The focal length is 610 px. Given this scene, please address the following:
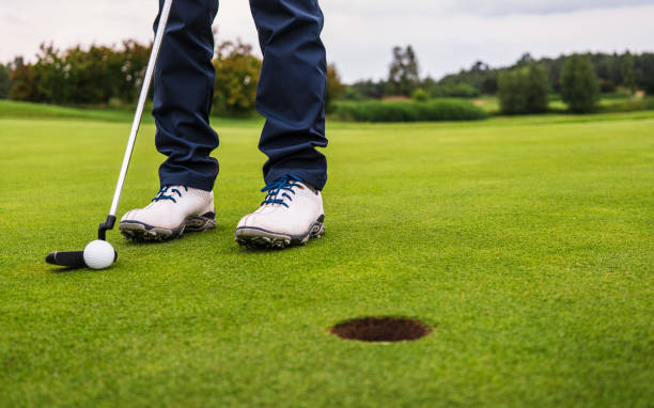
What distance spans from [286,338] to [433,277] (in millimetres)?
511

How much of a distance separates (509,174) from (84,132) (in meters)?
11.6

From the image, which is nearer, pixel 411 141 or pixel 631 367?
pixel 631 367

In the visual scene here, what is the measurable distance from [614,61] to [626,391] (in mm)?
54483

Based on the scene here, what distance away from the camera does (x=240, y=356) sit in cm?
104

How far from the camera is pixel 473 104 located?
4481 centimetres

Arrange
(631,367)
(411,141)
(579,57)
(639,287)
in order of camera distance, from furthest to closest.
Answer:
(579,57), (411,141), (639,287), (631,367)

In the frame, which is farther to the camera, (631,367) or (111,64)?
(111,64)

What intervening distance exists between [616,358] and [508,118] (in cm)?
4053

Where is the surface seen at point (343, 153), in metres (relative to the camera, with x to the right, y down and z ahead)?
(0.20, -0.63, 7.52)

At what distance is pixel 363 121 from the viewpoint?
3969 centimetres

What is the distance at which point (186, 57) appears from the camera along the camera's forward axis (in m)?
2.53

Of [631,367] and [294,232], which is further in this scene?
[294,232]

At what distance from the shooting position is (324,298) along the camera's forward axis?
1357 millimetres

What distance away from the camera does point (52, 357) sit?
3.49 ft

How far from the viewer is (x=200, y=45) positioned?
254 cm

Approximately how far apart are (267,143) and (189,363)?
1371 mm

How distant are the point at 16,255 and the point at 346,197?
1.79 meters

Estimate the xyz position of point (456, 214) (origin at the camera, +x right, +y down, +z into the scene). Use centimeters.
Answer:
(54, 4, 253)

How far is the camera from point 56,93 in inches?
1624

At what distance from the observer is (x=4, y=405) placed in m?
0.91

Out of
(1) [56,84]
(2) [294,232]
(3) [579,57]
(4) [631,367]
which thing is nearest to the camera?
(4) [631,367]

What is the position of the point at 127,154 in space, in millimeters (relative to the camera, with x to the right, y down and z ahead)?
(-733, -183, 2238)
